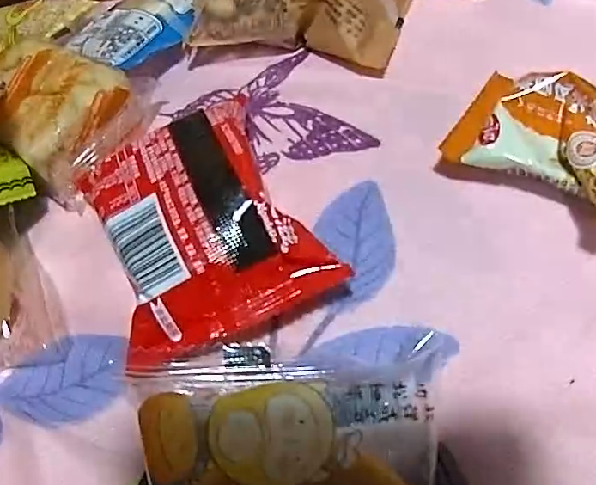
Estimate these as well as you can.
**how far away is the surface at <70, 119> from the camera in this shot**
16.5 cm

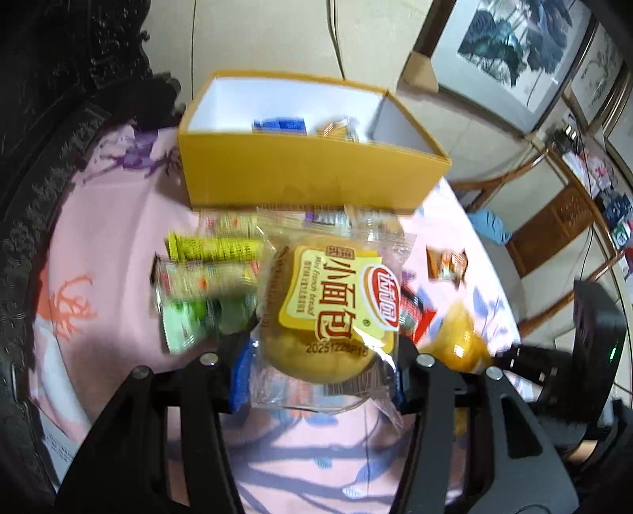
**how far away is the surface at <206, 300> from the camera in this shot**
19.8 cm

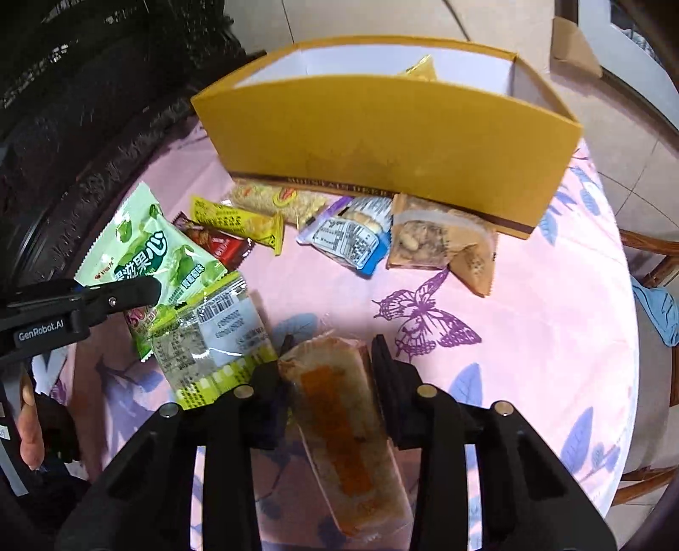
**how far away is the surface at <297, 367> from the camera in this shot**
9.2 cm

